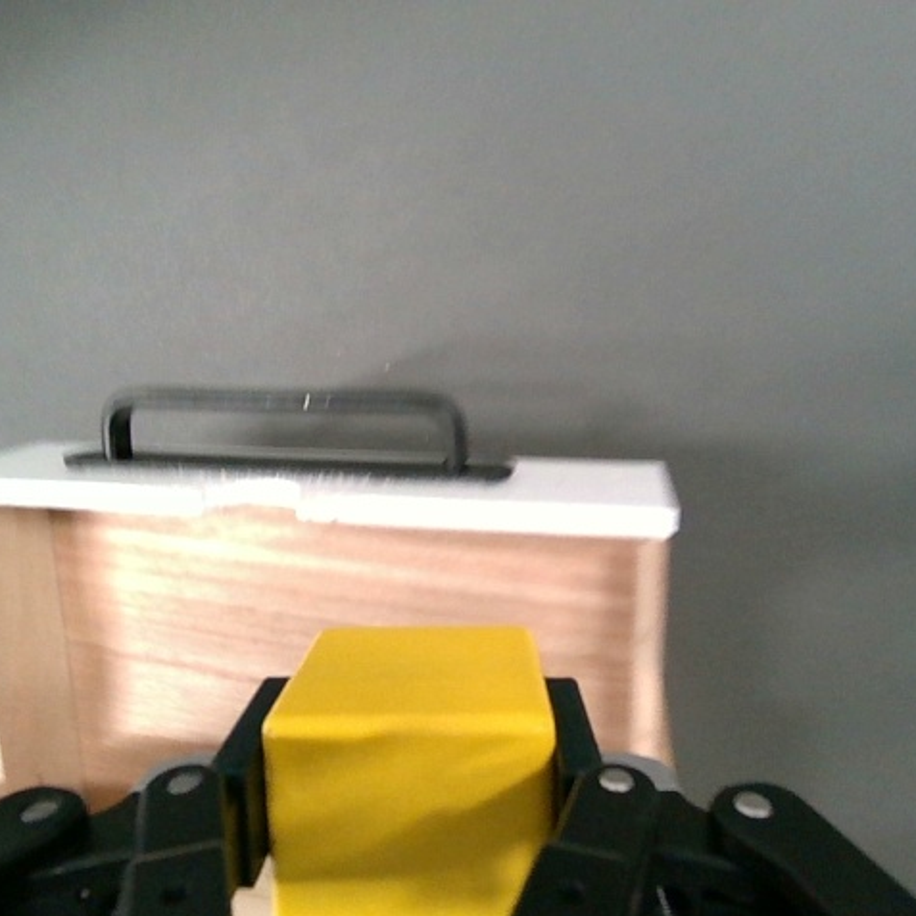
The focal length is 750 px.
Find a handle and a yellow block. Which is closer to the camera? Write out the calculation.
Handle: at (338, 398), depth: about 43.5 cm
Yellow block: at (411, 734), depth: about 12.1 cm
Comparison: 12.1 < 43.5
Closer: yellow block
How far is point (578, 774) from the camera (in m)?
0.119
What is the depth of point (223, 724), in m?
0.407
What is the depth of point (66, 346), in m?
0.484
